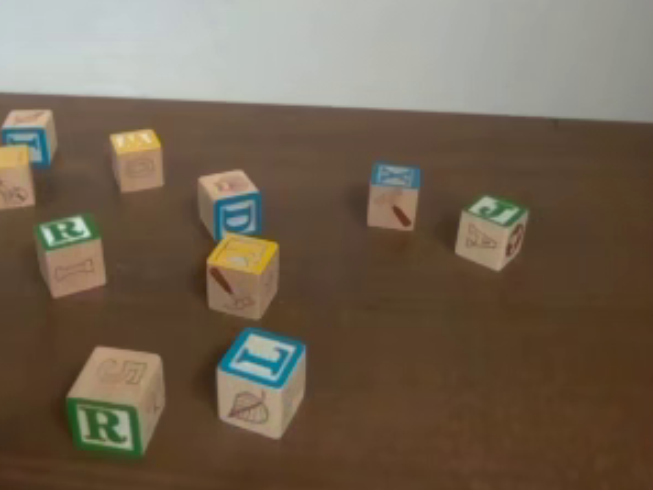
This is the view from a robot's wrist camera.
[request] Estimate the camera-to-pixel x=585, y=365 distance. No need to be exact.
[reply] Estimated at 37 centimetres.
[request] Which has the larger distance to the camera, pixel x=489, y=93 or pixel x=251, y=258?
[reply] Pixel x=489, y=93 is deeper.
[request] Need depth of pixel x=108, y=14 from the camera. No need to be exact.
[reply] It's 58 centimetres away.
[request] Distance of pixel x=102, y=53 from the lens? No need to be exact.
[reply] 60 centimetres, roughly.
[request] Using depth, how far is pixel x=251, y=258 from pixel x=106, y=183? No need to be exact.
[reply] ~17 centimetres
